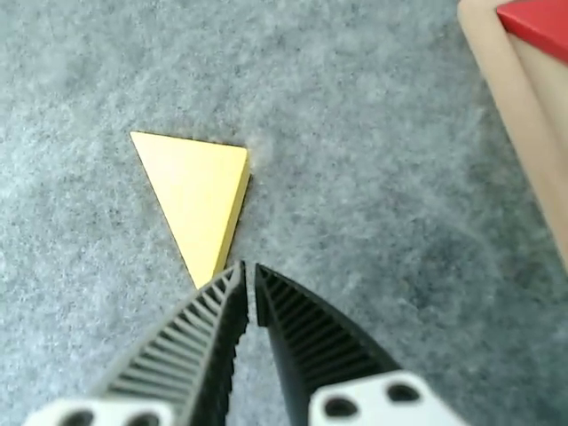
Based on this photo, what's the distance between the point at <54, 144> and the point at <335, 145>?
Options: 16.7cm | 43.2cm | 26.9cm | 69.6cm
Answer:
16.7cm
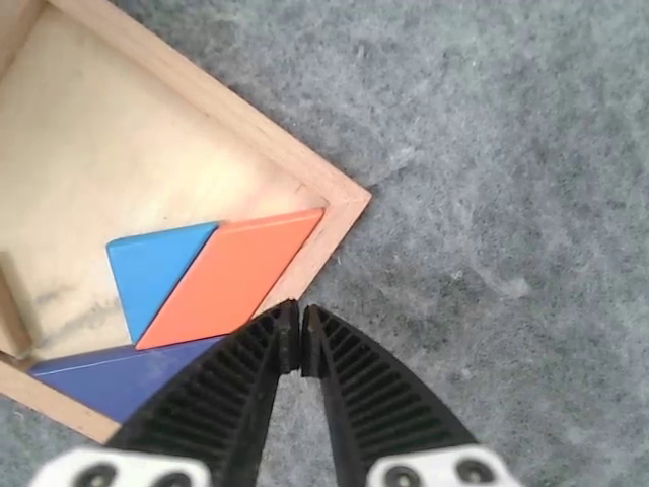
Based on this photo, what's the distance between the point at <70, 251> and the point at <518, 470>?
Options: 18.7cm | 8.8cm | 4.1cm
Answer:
18.7cm
